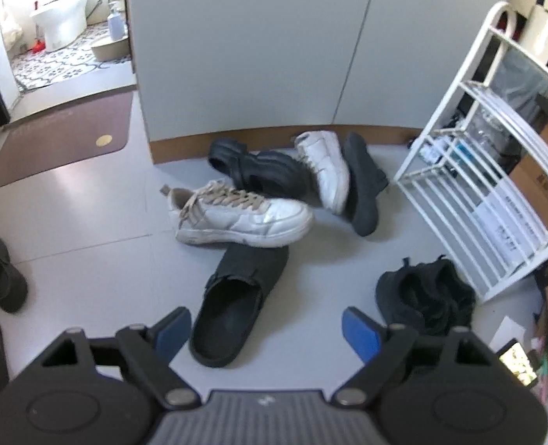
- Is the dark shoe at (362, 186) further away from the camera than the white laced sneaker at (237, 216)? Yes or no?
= yes
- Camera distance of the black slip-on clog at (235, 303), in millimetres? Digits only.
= 504
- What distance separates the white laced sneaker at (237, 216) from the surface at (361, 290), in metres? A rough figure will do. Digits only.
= 0.31
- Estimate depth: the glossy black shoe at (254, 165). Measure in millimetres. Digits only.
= 645
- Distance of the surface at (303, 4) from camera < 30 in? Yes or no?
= yes
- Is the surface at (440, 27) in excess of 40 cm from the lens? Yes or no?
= yes
